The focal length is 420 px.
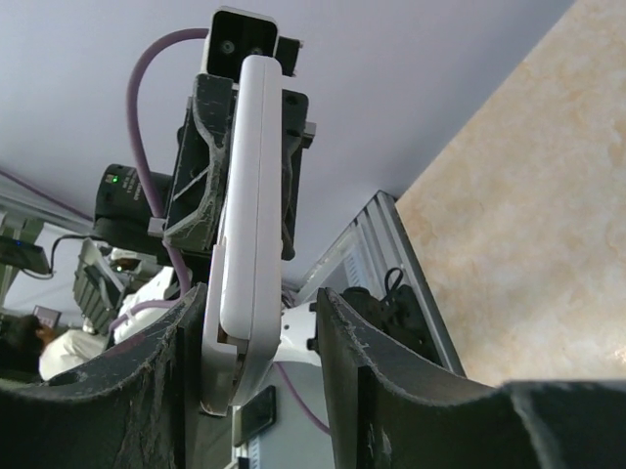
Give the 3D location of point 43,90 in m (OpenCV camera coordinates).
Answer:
(-0.386, -0.207, 0.571)

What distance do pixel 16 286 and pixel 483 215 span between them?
3.25 metres

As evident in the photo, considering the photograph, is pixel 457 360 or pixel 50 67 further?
pixel 50 67

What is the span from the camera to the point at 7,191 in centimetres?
65.3

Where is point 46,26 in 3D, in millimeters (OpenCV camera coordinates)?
(-346, -270, 517)

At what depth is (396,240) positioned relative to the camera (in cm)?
66.6

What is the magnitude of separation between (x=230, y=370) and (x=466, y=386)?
5.4cm

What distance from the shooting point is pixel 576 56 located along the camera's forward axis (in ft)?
1.65

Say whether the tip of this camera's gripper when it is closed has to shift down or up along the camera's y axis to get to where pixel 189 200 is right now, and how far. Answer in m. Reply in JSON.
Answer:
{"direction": "up", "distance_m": 0.038}

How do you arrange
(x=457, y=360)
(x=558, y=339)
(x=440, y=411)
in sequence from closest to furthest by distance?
(x=440, y=411) → (x=558, y=339) → (x=457, y=360)

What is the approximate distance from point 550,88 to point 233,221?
0.53 meters

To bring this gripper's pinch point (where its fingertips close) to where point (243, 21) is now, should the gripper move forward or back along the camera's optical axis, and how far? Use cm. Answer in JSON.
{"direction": "forward", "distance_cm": 10.4}

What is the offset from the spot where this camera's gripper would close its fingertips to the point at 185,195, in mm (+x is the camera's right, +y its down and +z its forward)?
(-46, -41, 58)

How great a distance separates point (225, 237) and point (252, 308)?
0.03 metres

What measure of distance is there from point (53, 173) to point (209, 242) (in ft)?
2.00

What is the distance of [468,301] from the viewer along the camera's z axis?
51.7 cm

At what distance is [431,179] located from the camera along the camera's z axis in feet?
2.13

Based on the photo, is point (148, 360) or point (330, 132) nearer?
point (148, 360)

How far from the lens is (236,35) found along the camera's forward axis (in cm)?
25.5

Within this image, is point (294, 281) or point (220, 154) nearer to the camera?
point (220, 154)

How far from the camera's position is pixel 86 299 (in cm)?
87.2

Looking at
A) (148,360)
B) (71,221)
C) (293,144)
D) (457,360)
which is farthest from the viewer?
(71,221)

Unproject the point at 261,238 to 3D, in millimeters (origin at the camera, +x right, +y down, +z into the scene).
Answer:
(-14, 1, 112)

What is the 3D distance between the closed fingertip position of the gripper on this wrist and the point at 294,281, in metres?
0.76

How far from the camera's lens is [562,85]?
1.664 ft

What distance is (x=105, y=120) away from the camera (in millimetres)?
613

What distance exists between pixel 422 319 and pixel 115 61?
538mm
